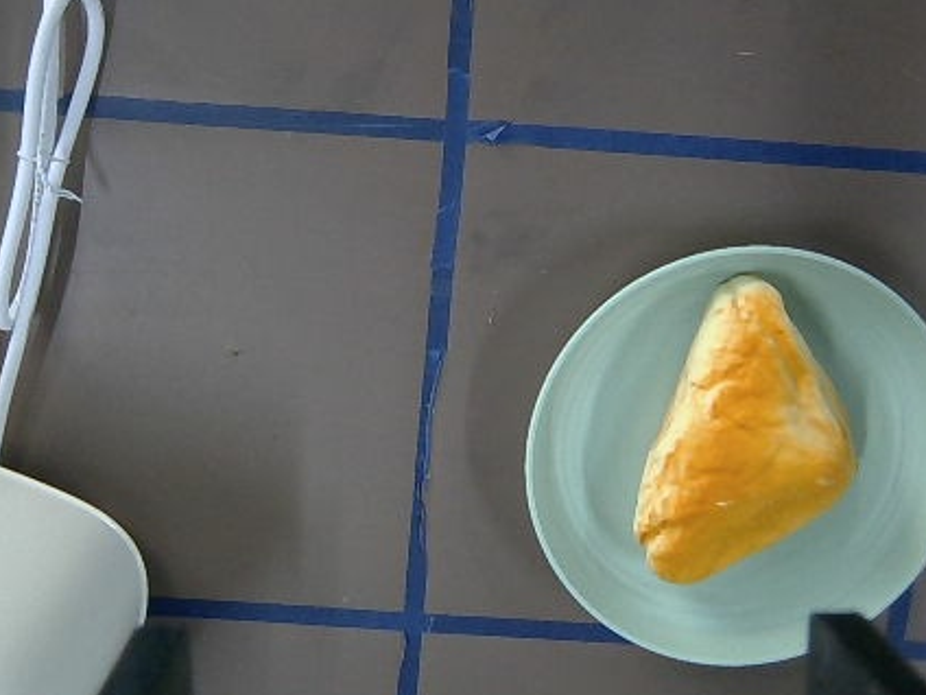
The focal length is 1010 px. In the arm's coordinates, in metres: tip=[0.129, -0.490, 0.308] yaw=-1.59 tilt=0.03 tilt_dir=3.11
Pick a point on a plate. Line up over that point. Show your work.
Plate: pixel (610, 387)
Spot straight below the gripper: (446, 317)
Offset right in the image: about 0.075 m
Offset up in the image: about -0.033 m
Image right, in the arm's axes = (cos(yaw), sin(yaw)) = (cos(-1.59), sin(-1.59)) = (-0.019, -1.000)
Image up, in the arm's axes = (-sin(yaw), cos(yaw)) = (1.000, -0.019)
Move = offset right * image right + offset up * image up = 0.075 * (-0.019, -1.000) + (-0.033) * (1.000, -0.019) = (-0.034, -0.074) m
Target = tip + move = (0.129, -0.490) + (-0.034, -0.074) = (0.095, -0.564) m
Length of the move = sqrt((-0.034)^2 + (-0.074)^2) = 0.081 m
Lined up before moving (within 0.02 m)? 0.081 >= 0.02, so no
